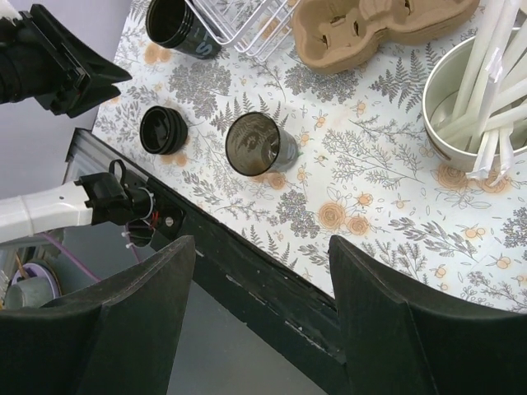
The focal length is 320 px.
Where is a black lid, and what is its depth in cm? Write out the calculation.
Location: (163, 132)
Edge pixels: (163, 107), (163, 154)
Span in pixels = 154 - 107 = 47 px
Real span: about 8.5 cm
Depth = focal length * real span / span in pixels = 320 * 8.5 / 47 = 57.9 cm
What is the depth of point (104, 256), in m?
0.76
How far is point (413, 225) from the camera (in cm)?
43.1
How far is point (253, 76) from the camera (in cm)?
55.3
